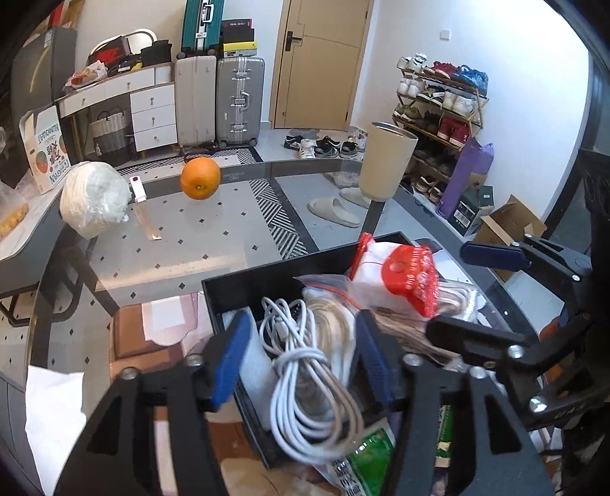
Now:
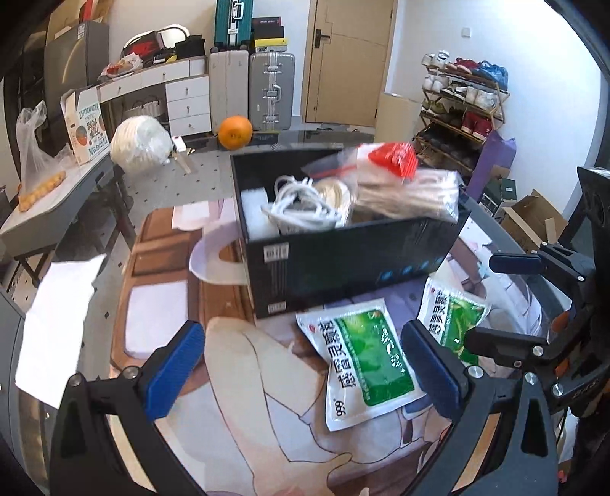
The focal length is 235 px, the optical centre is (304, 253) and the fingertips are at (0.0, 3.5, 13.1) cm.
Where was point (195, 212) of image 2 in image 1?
[167, 313]
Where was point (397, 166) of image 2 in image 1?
[420, 300]
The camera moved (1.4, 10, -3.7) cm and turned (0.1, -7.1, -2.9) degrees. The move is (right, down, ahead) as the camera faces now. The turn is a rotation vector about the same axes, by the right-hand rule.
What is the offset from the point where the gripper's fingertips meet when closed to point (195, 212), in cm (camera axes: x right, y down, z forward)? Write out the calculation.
Match in image 1: (167, 313)
Lens distortion: too large to triangulate
Depth ~ 24.5 cm
Right of the camera ~ -12.4 cm
Down from the camera ~ -4.7 cm
From the fingertips = (right, down, depth) - fingertips = (-12.4, -4.7, 24.5) - (0.0, 3.5, 13.1) = (-12.4, -8.2, 11.4) cm
Between the fingers? no
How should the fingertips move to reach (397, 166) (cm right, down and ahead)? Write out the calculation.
Match in image 1: (420, 300)
Lens distortion: too large to triangulate
Depth ~ 15.9 cm
Right of the camera ~ 7.1 cm
Down from the camera ~ -6.6 cm
From the fingertips = (right, down, depth) - fingertips = (7.1, -6.6, 15.9) - (0.0, 3.5, 13.1) = (7.1, -10.1, 2.8) cm
Between the fingers? no
